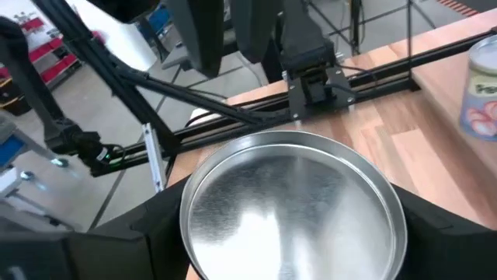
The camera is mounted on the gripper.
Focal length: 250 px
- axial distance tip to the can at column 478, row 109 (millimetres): 183
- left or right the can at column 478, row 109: right
